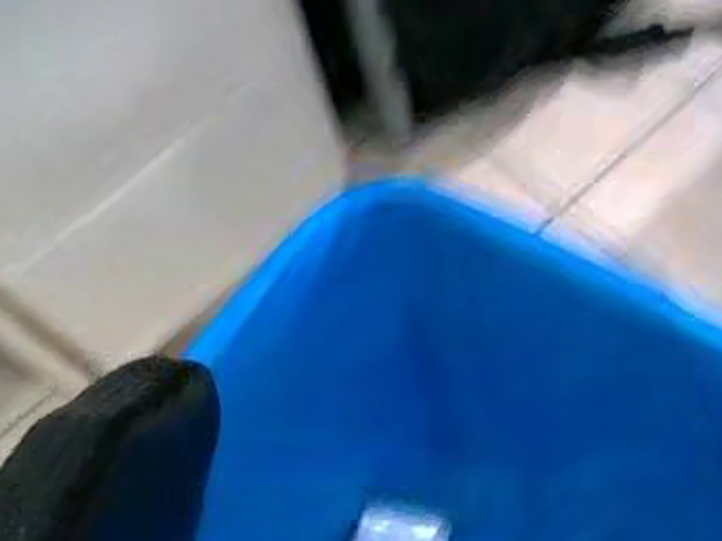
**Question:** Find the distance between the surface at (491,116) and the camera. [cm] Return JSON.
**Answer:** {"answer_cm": 82}

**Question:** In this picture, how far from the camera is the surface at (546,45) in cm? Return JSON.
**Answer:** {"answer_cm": 79}

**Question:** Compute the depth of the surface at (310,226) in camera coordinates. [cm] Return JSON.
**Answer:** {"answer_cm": 35}

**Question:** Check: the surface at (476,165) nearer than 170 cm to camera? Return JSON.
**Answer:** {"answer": true}

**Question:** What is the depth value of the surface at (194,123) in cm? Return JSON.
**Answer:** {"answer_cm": 56}

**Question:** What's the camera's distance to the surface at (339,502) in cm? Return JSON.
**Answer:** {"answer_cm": 50}

